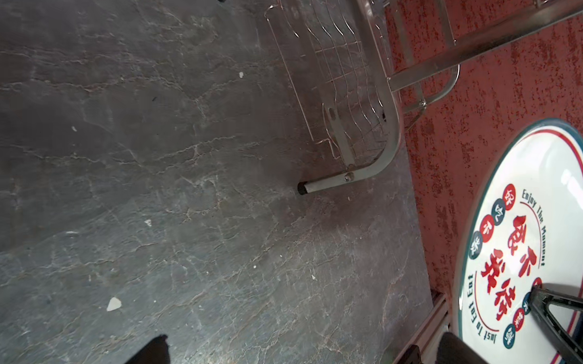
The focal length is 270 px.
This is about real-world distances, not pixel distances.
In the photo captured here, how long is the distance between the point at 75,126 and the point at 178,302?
0.149m

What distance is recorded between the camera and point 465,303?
0.172m

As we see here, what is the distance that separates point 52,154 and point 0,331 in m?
0.104

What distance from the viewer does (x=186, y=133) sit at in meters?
0.262

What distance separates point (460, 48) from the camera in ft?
0.640

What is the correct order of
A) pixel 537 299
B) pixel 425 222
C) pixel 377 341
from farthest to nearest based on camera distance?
pixel 425 222, pixel 377 341, pixel 537 299

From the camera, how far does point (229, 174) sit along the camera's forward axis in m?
0.287

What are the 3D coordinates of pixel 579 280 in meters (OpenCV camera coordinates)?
(0.256, 0.082, 0.226)

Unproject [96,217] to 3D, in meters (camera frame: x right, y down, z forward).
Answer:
(-0.142, 0.025, 0.204)

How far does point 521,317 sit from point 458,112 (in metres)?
0.523

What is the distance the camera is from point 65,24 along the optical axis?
0.212 metres

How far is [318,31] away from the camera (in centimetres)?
44.5

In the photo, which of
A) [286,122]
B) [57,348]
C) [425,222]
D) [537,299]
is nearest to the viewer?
[57,348]

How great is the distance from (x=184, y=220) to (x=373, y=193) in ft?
1.149

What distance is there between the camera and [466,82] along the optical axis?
607 mm

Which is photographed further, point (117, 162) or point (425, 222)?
point (425, 222)

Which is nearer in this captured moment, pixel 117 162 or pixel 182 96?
pixel 117 162

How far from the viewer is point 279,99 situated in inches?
14.05

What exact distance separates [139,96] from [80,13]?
6.4cm

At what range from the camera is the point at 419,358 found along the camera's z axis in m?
0.496

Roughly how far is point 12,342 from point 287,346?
9.04 inches

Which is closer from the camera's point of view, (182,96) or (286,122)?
(182,96)

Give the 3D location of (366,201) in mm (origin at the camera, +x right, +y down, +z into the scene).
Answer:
(132, 33, 470)
